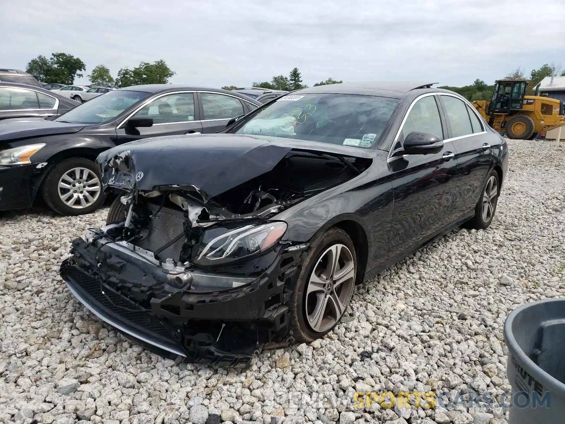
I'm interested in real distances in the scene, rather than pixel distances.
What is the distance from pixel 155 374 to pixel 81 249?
1.00 metres

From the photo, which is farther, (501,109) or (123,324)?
(501,109)

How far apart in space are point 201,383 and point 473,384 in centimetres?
158

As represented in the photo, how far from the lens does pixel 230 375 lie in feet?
8.36

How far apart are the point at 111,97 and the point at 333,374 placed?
17.4 ft

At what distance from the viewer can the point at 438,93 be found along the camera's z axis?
436 centimetres

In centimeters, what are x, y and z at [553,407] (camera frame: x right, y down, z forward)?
(81, 58, 130)

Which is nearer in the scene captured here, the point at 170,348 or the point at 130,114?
the point at 170,348

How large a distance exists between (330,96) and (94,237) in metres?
2.38

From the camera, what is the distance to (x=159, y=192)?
2.83 meters

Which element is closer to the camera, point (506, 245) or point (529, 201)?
point (506, 245)

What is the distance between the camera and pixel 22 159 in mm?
4805

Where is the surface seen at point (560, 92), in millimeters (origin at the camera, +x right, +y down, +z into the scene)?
(25855, -11081, 40469)

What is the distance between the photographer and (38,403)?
2.29 metres

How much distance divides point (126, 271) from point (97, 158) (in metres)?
1.09

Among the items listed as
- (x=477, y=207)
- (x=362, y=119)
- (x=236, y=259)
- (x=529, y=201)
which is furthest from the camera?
(x=529, y=201)

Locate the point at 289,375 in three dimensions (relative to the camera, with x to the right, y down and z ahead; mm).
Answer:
(41, 964, 2574)

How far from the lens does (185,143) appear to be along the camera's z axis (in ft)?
9.84

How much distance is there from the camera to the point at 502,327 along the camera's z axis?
3.28m

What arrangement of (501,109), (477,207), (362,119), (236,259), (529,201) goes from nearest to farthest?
(236,259) → (362,119) → (477,207) → (529,201) → (501,109)

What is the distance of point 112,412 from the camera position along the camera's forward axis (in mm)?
2266

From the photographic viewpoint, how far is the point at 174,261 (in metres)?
2.50

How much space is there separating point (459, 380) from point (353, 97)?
245 centimetres
